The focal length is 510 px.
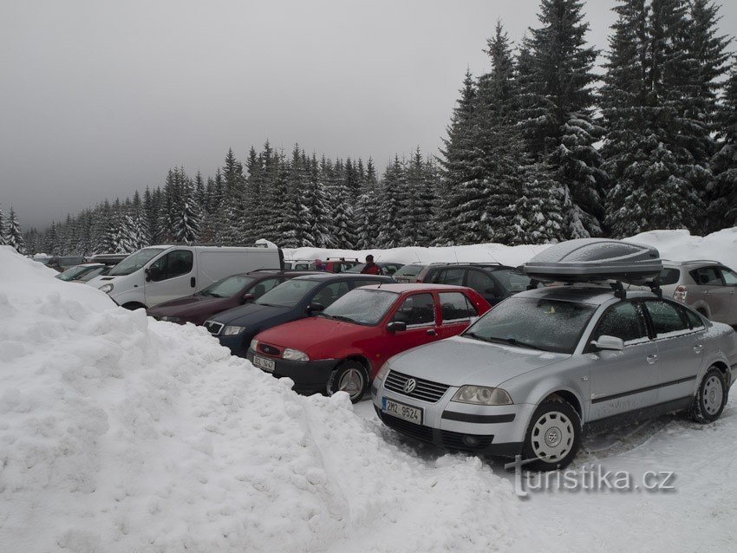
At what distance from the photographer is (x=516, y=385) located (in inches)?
171

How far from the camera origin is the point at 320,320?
7434mm

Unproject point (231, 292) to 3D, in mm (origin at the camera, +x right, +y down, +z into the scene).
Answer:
(-2748, 321, 10164)

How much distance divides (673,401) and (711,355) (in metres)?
0.92

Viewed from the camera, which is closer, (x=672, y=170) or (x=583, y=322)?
(x=583, y=322)

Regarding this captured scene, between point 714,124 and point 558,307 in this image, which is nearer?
point 558,307

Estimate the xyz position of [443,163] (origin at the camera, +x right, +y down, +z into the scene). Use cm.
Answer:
(537, -810, 3638)

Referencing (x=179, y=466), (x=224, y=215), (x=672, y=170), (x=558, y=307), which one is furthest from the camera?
(x=224, y=215)

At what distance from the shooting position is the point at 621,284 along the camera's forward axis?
545cm

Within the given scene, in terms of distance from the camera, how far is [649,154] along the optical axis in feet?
101

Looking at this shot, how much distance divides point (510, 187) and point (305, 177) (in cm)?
2417

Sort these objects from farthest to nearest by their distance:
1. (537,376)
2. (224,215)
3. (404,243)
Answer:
(224,215), (404,243), (537,376)

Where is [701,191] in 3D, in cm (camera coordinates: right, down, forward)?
(2043, -518, 3114)

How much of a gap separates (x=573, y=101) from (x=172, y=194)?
63.8 meters

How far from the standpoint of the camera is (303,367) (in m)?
6.34

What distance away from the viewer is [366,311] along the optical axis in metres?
7.26

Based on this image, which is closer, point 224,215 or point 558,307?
point 558,307

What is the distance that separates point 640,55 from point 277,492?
36.5 metres

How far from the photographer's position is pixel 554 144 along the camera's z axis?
34250 mm

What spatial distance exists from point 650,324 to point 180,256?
1058 cm

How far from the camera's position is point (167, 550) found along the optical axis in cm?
262

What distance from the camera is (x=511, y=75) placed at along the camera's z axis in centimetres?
3647

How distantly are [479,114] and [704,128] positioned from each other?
559 inches
